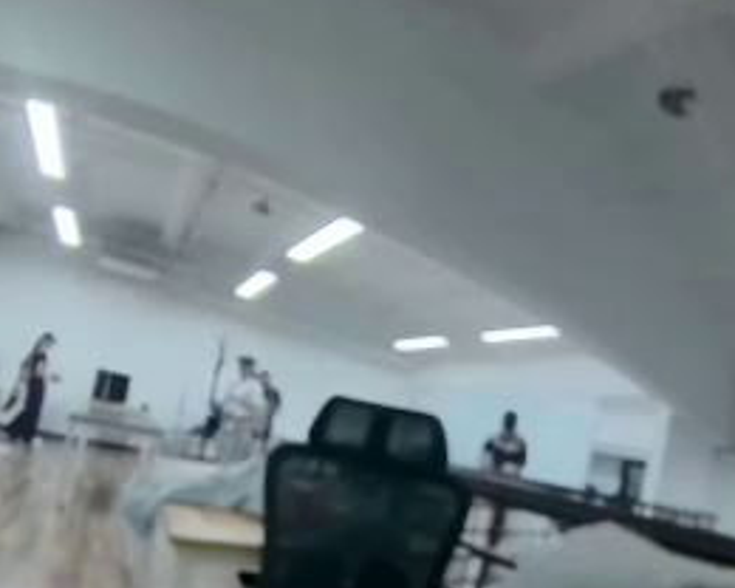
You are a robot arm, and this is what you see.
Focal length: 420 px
For this image, determine the depth of the surface at (238,530).
[A] 0.93 metres
[B] 1.93 metres

A

What's the 3D distance the surface at (221,134) to the surface at (425,402)?
[A] 2.58 metres
[B] 5.27 metres

B

Which has the larger depth value, the surface at (60,515) or the surface at (340,255)?
[A] the surface at (340,255)
[B] the surface at (60,515)

A

Does the surface at (32,309) or the surface at (221,134) sit farther from the camera?
[A] the surface at (32,309)
[B] the surface at (221,134)

A

Which object lies further away from the lens, the surface at (425,402) or the surface at (227,125)?
[A] the surface at (425,402)
[B] the surface at (227,125)

A

What's the 3D distance the surface at (60,515) to the surface at (340,255)?
[A] 9.21 metres
[B] 4.37 metres

B

In three-dimensional space, how far apart are the surface at (32,309) and the surface at (238,530)?
[A] 3.10 metres
[B] 1.69 metres
[C] 10.41 metres
[D] 5.68 metres

D

